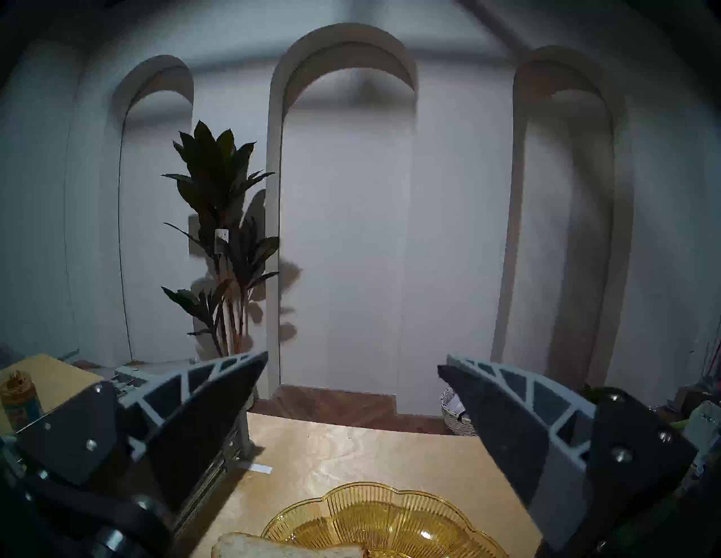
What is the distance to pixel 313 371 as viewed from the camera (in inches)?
71.23

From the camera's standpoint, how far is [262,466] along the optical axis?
1.045ft

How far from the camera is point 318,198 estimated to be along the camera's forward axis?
1.63 metres

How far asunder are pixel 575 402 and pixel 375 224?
1.59 metres

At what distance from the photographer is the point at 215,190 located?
1.25m

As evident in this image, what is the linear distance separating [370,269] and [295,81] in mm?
1234

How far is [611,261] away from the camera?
1452 mm

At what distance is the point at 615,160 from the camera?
1.37 meters

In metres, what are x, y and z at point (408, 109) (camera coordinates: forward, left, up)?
(1.489, -0.297, 0.976)

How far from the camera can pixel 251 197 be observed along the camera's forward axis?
1.46 metres

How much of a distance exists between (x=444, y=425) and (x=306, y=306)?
1.08 meters

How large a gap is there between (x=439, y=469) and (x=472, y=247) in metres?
1.25

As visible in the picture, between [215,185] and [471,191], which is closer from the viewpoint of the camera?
[215,185]

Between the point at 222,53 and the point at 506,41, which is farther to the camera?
the point at 222,53

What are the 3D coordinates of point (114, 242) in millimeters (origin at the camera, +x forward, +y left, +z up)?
(1754, 1772, 273)

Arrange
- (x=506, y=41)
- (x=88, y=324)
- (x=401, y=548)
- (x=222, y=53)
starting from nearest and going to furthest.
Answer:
(x=401, y=548) → (x=506, y=41) → (x=222, y=53) → (x=88, y=324)

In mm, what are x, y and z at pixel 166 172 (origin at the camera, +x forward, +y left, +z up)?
(1674, 1278, 718)

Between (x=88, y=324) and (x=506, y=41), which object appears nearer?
(x=506, y=41)

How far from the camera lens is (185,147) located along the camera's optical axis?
1.11 m

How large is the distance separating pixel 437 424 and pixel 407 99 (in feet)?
6.16

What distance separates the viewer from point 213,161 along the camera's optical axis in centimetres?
118.2

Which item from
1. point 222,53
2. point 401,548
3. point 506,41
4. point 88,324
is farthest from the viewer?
point 88,324

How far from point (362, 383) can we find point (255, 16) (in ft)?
7.76
